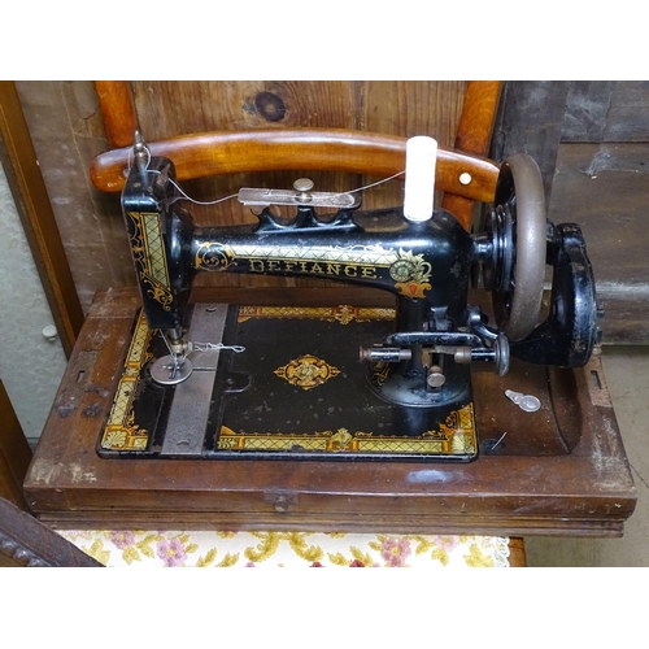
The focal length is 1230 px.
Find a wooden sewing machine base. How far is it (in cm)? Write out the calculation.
Pixel: (335, 496)
Edges: (34, 454), (626, 470)
Span in pixels = sqrt((626 - 34)^2 + (470 - 454)^2) = 592 px
True span: about 47.0 cm
Distance from the camera = focal length * true span / span in pixels = 1230 * 47.0 / 592 = 97.7 cm
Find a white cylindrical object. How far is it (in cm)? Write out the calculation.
Pixel: (419, 178)
Edges: (417, 220), (422, 135)
Span in pixels = sqrt((422 - 417)^2 + (220 - 135)^2) = 85 px
True span: about 6.3 cm
Distance from the camera = focal length * true span / span in pixels = 1230 * 6.3 / 85 = 91.2 cm
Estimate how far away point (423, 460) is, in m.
0.973
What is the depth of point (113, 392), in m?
1.029
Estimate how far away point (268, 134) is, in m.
1.059
